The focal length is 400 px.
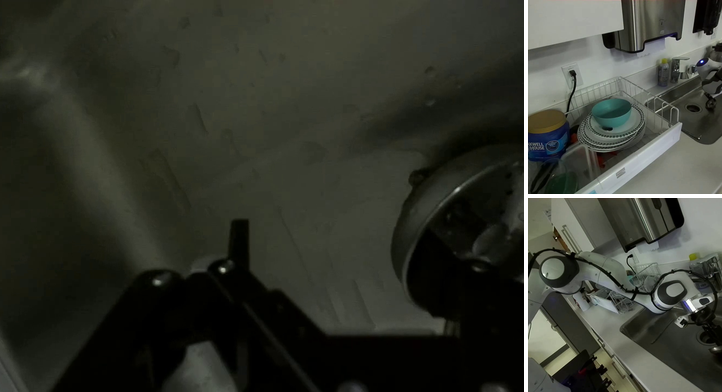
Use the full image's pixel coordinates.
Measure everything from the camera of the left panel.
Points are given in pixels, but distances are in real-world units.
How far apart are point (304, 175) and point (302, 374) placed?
0.566 ft

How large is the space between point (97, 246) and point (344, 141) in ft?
0.688

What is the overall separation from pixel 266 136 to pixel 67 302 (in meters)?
0.190

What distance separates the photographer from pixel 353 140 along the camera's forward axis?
0.216 meters

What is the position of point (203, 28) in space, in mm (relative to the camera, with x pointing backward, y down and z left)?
(-234, -99, 35)

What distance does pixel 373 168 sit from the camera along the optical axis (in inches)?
8.54

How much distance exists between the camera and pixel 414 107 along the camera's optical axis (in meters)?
0.196

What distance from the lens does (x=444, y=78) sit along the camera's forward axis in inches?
7.28

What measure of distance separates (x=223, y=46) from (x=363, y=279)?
163 mm

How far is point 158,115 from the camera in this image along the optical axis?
27.6cm

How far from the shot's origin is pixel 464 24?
17.3 cm

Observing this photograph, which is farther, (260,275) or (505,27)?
(260,275)

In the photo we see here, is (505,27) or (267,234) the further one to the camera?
(267,234)

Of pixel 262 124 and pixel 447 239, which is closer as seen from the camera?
pixel 447 239

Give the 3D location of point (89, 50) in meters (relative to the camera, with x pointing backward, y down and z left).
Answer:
(-0.276, -0.102, 0.121)

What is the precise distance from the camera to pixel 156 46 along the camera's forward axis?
0.256 meters

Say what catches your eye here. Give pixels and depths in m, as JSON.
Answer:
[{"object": "stopper", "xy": [514, 207], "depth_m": 0.174}]

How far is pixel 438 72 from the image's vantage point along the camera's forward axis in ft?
0.608
